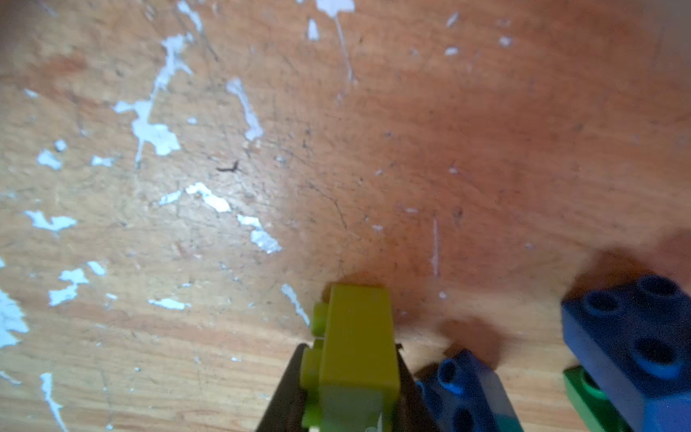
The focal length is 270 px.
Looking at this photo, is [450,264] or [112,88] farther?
[450,264]

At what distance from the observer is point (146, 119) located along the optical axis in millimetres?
72

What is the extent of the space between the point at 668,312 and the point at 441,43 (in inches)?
3.91

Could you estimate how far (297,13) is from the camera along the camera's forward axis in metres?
0.062

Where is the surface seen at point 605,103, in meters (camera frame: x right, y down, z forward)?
(0.069, -0.028, 0.070)

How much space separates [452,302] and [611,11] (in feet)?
0.284

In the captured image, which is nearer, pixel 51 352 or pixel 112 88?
pixel 112 88

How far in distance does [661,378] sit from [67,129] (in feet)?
0.556

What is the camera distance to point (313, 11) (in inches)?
2.43

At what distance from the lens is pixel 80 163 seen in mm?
78

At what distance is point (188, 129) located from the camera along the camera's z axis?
0.073m

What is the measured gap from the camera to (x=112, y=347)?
11.0 cm

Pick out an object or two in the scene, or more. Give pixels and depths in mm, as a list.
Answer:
- lime green brick (356, 365): 73 mm
- dark blue brick (656, 353): 77 mm

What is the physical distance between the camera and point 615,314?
3.33 inches

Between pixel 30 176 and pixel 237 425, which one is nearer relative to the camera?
pixel 30 176

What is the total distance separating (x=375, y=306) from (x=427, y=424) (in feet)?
0.102

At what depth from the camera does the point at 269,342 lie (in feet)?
0.356

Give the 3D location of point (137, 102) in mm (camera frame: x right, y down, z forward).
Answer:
(-55, -28, 71)
